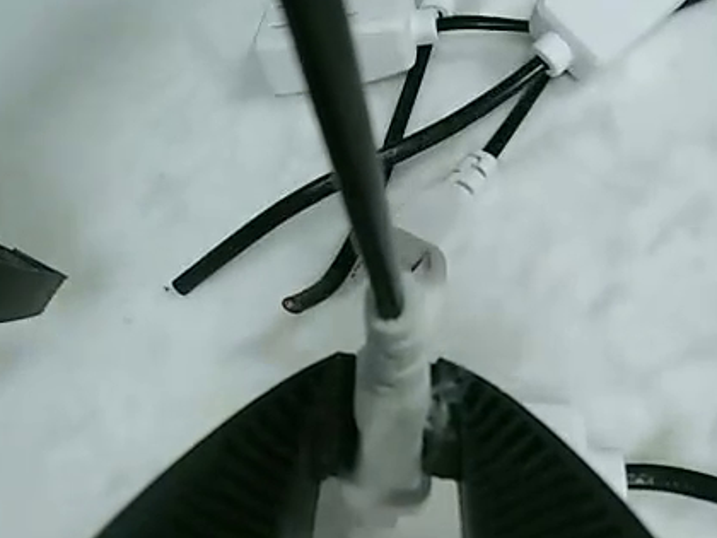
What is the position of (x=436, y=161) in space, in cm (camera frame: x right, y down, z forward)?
(2.3, -3.2, 22.7)

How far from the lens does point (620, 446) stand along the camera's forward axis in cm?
16.6

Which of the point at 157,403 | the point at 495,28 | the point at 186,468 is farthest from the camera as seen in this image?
the point at 495,28

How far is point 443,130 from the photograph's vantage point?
21.9cm

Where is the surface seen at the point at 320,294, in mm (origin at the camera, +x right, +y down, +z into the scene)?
(-10, 7, 202)

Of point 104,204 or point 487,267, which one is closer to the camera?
point 487,267

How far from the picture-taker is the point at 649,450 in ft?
0.537

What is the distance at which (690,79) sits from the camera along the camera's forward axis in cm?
22.3

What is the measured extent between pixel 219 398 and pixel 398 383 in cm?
9.1

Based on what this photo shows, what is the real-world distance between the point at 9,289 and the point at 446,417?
10.8 centimetres

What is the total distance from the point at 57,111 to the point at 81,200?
48 millimetres

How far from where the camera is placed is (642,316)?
182 mm

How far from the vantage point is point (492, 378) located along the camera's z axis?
0.182 m

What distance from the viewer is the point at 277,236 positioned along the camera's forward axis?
0.224 metres

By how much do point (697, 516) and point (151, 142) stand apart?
197mm

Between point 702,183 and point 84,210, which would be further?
point 84,210

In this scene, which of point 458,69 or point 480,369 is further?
point 458,69

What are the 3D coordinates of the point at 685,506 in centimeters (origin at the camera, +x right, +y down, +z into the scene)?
(6.8, 5.0, 15.5)

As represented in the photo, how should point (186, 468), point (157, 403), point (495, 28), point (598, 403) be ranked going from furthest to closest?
1. point (495, 28)
2. point (157, 403)
3. point (598, 403)
4. point (186, 468)

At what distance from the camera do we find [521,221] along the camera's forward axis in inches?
8.16

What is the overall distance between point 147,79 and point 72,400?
125mm

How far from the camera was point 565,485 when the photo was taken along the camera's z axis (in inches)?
3.93

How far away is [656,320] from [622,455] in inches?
1.46
